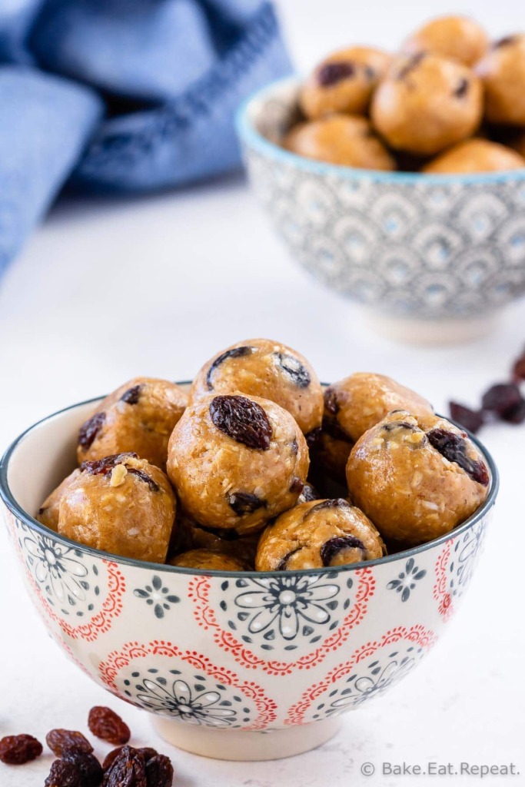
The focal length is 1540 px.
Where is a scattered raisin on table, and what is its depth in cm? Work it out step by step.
Location: (67, 742)
Opposite edges: (45, 739), (92, 746)
Span in pixels = √((92 - 45)² + (746 - 739)²) = 48 px
Actual span ≈ 1.1 cm
Distance = focal length · actual span / span in pixels = 1540 · 1.1 / 48 = 35.3 cm
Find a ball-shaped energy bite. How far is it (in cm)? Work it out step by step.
Location: (416, 478)
Opposite edges: (348, 465), (486, 490)
Span in pixels = √((486 - 348)² + (490 - 465)²) = 140 px
Actual span ≈ 3.2 cm
Distance = focal length · actual span / span in pixels = 1540 · 3.2 / 140 = 35.2 cm
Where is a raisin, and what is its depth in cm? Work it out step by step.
Location: (241, 421)
Opposite edges: (212, 400), (270, 440)
Span in pixels = √((270 - 212)² + (440 - 400)²) = 70 px
Actual span ≈ 1.6 cm
Distance = focal length · actual span / span in pixels = 1540 · 1.6 / 70 = 35.2 cm
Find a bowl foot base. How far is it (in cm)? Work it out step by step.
Location: (245, 739)
Opposite edges: (159, 734), (329, 739)
Span in pixels = √((329 - 159)² + (739 - 734)²) = 170 px
Actual span ≈ 4.1 cm
Distance = focal length · actual span / span in pixels = 1540 · 4.1 / 170 = 37.1 cm
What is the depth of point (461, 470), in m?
0.36
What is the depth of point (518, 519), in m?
0.48
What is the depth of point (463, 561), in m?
0.35
